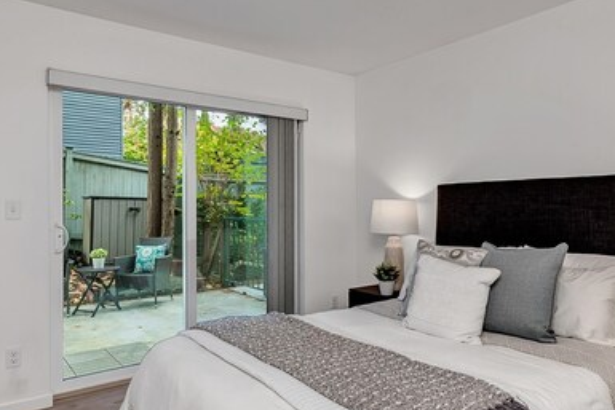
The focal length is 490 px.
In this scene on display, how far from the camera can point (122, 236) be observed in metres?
3.68

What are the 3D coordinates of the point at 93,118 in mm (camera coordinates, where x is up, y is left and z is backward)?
(570, 1422, -3494)

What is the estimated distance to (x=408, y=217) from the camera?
12.1ft

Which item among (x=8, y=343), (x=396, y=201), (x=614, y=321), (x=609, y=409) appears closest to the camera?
(x=609, y=409)

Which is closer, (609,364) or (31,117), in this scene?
(609,364)

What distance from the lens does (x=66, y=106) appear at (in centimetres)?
337

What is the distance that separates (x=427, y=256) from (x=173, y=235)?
2067 millimetres

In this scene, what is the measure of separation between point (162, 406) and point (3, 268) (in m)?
1.68

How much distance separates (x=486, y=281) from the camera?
223 centimetres

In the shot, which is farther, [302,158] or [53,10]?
[302,158]

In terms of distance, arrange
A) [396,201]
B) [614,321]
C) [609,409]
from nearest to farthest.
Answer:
[609,409] < [614,321] < [396,201]

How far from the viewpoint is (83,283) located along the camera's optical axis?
3539 millimetres

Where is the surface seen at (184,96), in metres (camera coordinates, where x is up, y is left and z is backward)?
(0.76, 0.85, -3.62)

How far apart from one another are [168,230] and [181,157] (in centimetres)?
56

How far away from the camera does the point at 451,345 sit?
208 cm

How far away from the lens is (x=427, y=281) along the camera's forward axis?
7.98 feet

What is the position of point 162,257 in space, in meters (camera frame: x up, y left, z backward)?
(-0.41, 1.08, -3.82)

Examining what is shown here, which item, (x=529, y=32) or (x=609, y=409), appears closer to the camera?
(x=609, y=409)

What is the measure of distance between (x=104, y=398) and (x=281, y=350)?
1.84 meters

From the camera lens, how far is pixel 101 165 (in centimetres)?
356

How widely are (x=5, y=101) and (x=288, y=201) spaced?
2.04m

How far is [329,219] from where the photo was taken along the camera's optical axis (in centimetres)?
443

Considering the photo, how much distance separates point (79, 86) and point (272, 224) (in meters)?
1.71
